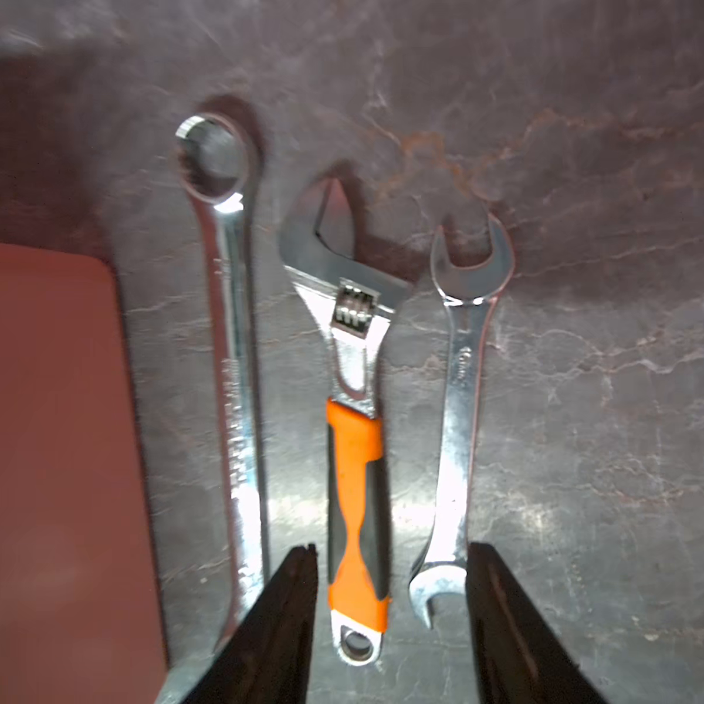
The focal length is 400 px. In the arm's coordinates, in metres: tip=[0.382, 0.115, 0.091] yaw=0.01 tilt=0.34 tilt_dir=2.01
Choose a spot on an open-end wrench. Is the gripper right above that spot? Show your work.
Open-end wrench: pixel (460, 396)
Where the gripper would land: (416, 434)
Offset right in the image ≈ 0.019 m
Offset up in the image ≈ 0.019 m
Image right, in the arm's axes = (cos(yaw), sin(yaw)) = (cos(0.01), sin(0.01)) = (1.000, 0.010)
Image up, in the arm's axes = (-sin(yaw), cos(yaw)) = (-0.010, 1.000)
Move = offset right × image right + offset up × image up = 0.019 × (1.000, 0.010) + 0.019 × (-0.010, 1.000) = (0.019, 0.019) m
Goal = tip + move = (0.382, 0.115) + (0.019, 0.019) = (0.401, 0.134) m
Length of the move = √(0.019² + 0.019²) = 0.027 m
Lined up (within 0.02 m)? 0.027 ≥ 0.02, so no
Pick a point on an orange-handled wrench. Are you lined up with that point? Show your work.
Orange-handled wrench: pixel (358, 474)
Where the gripper would land: (416, 434)
Offset right in the image ≈ -0.024 m
Offset up in the image ≈ -0.013 m
Image right, in the arm's axes = (cos(yaw), sin(yaw)) = (cos(0.01), sin(0.01)) = (1.000, 0.010)
Image up, in the arm's axes = (-sin(yaw), cos(yaw)) = (-0.010, 1.000)
Move = offset right × image right + offset up × image up = -0.024 × (1.000, 0.010) + (-0.013) × (-0.010, 1.000) = (-0.024, -0.013) m
Goal = tip + move = (0.382, 0.115) + (-0.024, -0.013) = (0.358, 0.102) m
Length of the move = √((-0.024)² + (-0.013)²) = 0.027 m
Lined up (within 0.02 m)? 0.027 ≥ 0.02, so no
